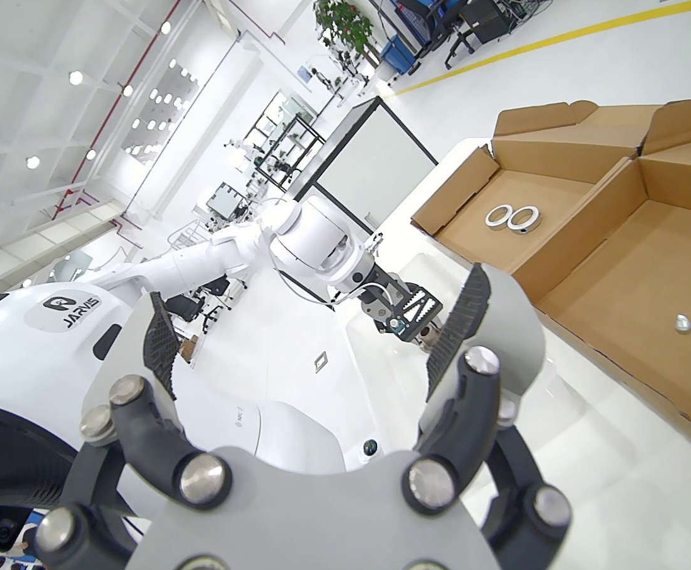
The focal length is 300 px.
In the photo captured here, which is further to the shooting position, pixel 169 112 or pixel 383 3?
pixel 169 112

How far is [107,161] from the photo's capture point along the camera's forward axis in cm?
513.4

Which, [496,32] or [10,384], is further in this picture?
[496,32]

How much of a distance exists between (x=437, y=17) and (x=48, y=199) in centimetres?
668.4

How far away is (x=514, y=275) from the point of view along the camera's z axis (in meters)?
0.40

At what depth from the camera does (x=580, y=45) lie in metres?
1.88

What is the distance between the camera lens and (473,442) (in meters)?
0.06

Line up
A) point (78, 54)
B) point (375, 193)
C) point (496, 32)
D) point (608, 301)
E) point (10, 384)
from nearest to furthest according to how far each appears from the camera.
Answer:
point (10, 384)
point (608, 301)
point (375, 193)
point (496, 32)
point (78, 54)

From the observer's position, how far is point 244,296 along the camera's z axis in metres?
4.50

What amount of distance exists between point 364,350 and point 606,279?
0.41 meters

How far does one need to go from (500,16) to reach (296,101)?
3.50m

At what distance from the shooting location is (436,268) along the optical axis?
62.5 cm

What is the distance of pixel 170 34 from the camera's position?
4550 mm

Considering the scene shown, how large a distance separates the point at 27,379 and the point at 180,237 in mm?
5845

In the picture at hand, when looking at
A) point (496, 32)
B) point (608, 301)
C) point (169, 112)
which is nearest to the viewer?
point (608, 301)

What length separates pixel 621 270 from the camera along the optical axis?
0.37 metres

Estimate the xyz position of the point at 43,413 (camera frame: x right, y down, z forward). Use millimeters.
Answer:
(-305, 131, 273)

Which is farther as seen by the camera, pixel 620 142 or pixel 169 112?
pixel 169 112

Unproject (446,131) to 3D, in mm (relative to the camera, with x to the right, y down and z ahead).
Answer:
(893, -1378, 2709)

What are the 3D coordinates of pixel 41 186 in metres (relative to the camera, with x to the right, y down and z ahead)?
(-5.124, -1.650, 4.470)

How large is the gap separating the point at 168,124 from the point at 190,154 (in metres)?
0.66

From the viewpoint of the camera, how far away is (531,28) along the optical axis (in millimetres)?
2550

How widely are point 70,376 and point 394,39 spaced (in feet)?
16.49
